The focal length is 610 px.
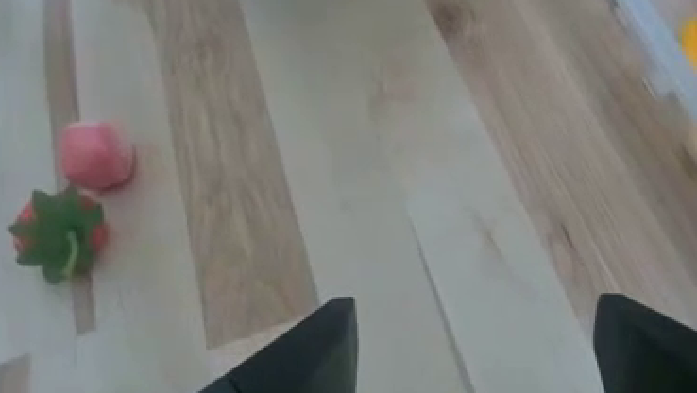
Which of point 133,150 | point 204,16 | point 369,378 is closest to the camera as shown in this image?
point 369,378

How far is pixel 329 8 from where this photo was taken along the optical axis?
0.313 meters

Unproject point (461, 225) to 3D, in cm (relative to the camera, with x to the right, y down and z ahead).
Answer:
(4.5, 1.2, 24.0)

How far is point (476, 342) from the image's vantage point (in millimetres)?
217

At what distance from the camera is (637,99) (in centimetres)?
24.7

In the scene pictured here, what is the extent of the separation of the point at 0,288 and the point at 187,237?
8.4cm

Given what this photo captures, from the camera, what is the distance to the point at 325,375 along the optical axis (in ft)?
0.265

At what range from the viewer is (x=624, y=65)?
0.257 metres

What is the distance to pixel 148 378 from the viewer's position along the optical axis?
0.242 metres

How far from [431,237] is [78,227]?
14.1 cm

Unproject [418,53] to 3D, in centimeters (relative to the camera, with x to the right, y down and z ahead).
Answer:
(3.3, -6.6, 28.6)

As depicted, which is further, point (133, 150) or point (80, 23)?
point (80, 23)

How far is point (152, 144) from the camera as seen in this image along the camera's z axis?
297 millimetres

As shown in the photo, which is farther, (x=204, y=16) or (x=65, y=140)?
(x=204, y=16)

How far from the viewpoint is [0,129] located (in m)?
0.326

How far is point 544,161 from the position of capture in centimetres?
24.4

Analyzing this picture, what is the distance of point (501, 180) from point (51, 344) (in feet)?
0.633

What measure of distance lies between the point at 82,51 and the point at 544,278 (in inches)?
10.38

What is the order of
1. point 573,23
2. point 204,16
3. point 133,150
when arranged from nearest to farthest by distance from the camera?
point 573,23, point 133,150, point 204,16

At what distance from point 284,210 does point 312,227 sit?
0.052ft

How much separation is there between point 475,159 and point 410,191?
3.0cm

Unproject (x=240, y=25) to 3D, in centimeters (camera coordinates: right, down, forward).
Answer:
(-5.3, -8.6, 32.2)

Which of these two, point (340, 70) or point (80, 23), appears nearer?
point (340, 70)
